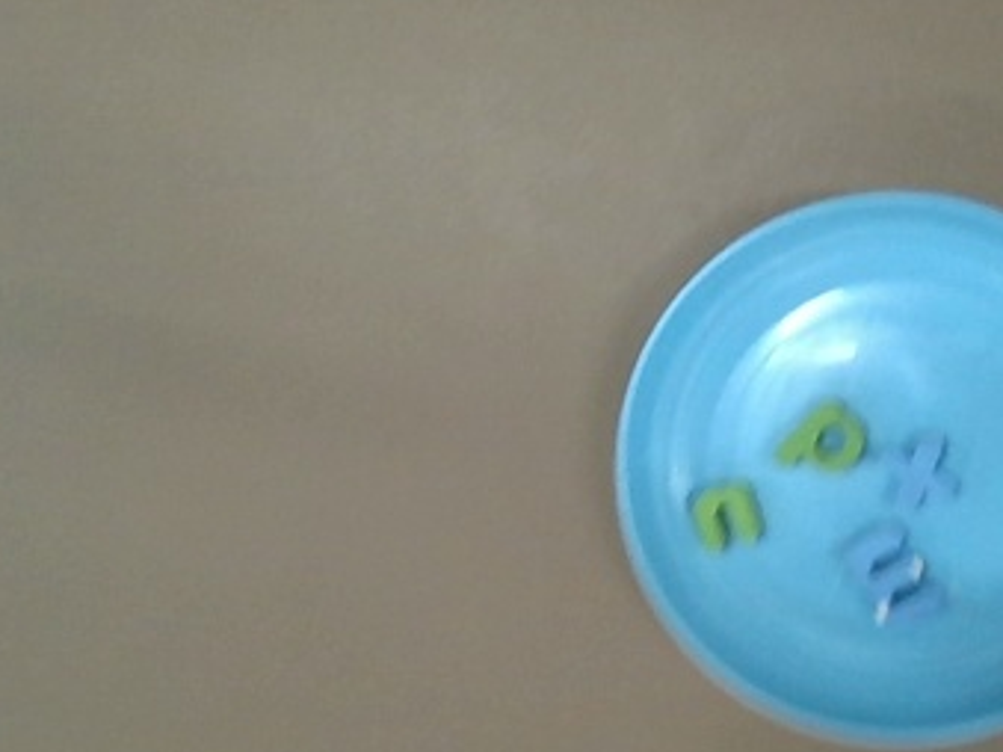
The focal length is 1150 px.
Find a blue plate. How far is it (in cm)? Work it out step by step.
Pixel: (903, 430)
Edge pixels: (899, 193), (899, 744)
Apparent size = 744 - 193 = 551 px
Physical size ≈ 20.0 cm
Distance from the camera = focal length · physical size / apparent size = 1150 · 20.0 / 551 = 41.7 cm
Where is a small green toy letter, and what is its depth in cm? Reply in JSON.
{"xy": [829, 439], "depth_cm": 43.7}
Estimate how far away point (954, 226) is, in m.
0.406
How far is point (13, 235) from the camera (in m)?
0.522
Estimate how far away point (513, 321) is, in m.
0.468
